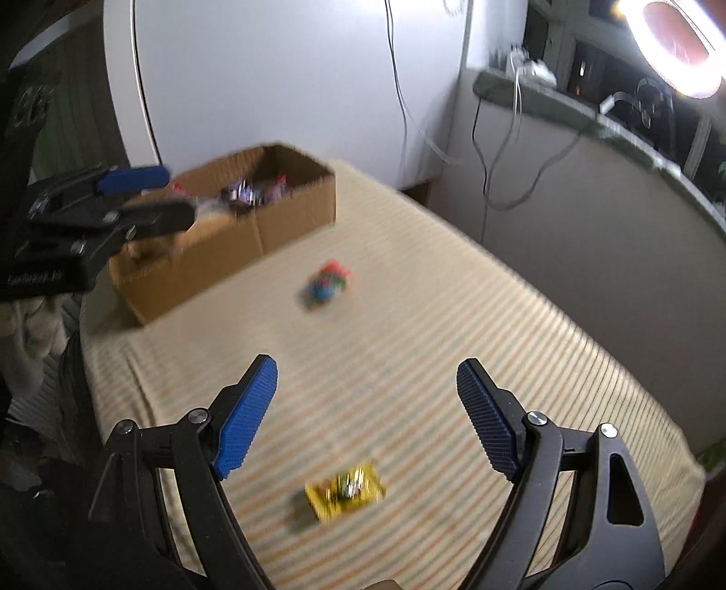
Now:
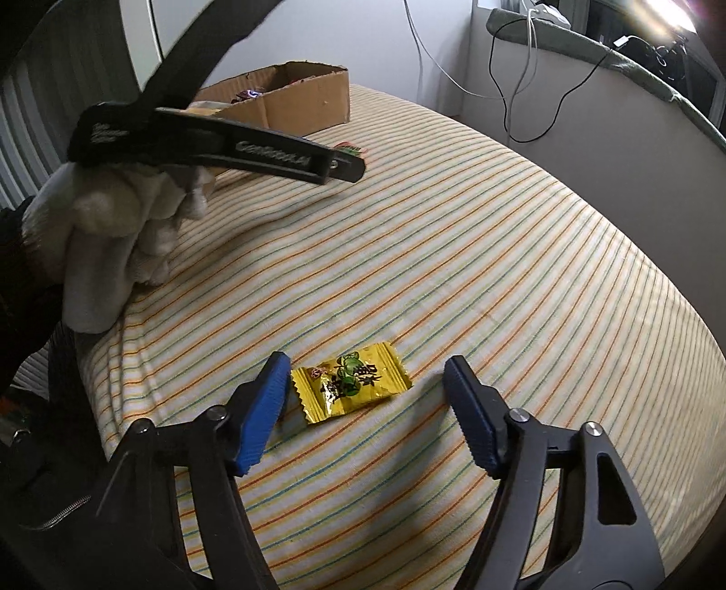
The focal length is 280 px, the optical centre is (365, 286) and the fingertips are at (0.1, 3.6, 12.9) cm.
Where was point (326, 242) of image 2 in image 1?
[320, 381]
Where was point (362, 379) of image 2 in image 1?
[353, 489]
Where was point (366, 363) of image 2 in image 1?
[355, 479]
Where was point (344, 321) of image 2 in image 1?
[339, 447]
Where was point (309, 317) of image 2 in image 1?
[313, 445]
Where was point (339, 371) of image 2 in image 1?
[337, 486]
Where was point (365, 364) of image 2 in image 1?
[354, 479]
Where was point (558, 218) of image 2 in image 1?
[518, 335]
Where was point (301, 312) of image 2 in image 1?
[306, 440]
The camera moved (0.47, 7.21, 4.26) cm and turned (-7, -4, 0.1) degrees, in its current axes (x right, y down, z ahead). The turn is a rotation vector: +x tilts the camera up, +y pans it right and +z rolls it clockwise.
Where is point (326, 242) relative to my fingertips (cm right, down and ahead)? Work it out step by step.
Match in image 1: (320, 381)
Lens distortion: small
With the camera's turn undone = (320, 381) rotated by (7, 4, -0.1) degrees = (341, 344)
Disparity in y = 344 - 242 = 102 px
Pixels from centre = 344 - 286 = 58 px
Depth = (focal length * move down - pixels from centre * move ahead) / disparity = (280 * 7.21 - 58 * 4.26) / 102 = (2018.8 - 247.08) / 102 = 1771.72 / 102 = 17.4 cm
Right of the camera = (x - centre x) * depth / focal length = (326 - 365) * 17.4 / 280 = -2.4 cm
Down from the camera = (y - centre y) * depth / focal length = (242 - 286) * 17.4 / 280 = -2.7 cm
Offset = (right, down, depth) - fingertips = (-2.4, -2.7, 17.4) - (0.1, 3.6, 12.9) = (-2.5, -6.3, 4.5) cm
Would closing now pinch that exact spot? no
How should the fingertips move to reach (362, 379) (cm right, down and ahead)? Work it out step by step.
Match in image 1: (353, 489)
Lens distortion: too large to triangulate
Estimated depth: about 11.4 cm
Right of the camera: about -0.1 cm
Down from the camera: about 4.0 cm
Offset = (right, down, depth) - fingertips = (-0.1, 4.0, 11.4) - (0.1, 3.6, 12.9) = (-0.2, 0.4, -1.5) cm
Would closing now pinch that exact spot? yes
